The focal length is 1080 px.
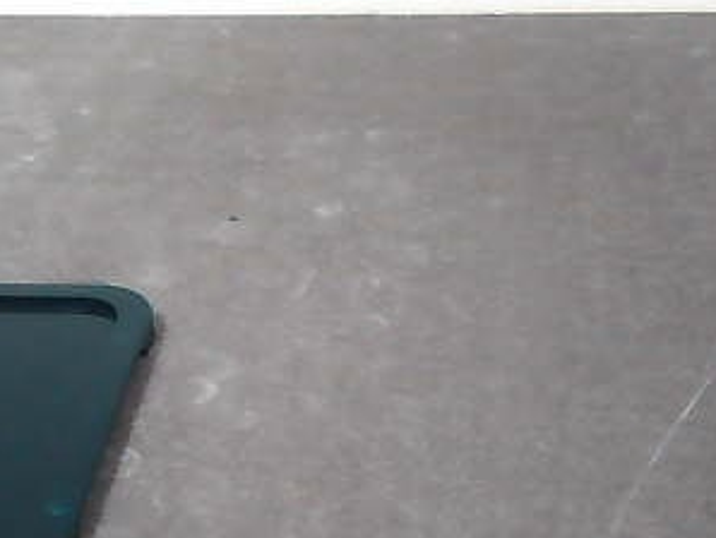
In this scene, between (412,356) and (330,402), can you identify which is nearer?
(330,402)

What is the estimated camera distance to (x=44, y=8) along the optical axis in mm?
710

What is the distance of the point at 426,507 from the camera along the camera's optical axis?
0.305 meters

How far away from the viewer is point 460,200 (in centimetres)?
47.7

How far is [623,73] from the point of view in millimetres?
613

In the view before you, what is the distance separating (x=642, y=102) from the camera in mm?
577

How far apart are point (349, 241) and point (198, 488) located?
0.161 m

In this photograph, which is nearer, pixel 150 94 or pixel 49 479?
pixel 49 479

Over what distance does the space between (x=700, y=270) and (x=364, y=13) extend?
35.0 centimetres

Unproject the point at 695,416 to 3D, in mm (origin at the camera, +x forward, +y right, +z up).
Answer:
(347, 103, -46)

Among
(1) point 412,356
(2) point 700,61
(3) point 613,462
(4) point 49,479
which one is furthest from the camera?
(2) point 700,61

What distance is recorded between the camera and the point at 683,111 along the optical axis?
56.7 centimetres

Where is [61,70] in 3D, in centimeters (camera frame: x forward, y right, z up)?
(62.1, -17.1, 11.5)

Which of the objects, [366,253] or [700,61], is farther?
[700,61]

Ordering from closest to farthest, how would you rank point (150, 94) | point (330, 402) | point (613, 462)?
point (613, 462)
point (330, 402)
point (150, 94)

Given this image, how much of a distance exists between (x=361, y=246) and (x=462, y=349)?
81 millimetres

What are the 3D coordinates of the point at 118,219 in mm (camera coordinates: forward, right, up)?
(459, -102, 22)

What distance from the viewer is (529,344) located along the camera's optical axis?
381mm

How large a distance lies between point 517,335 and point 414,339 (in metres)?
0.036

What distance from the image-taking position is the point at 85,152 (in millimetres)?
520

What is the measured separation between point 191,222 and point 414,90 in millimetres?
185

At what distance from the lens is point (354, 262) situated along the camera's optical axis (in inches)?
16.86

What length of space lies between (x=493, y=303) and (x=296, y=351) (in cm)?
7.8
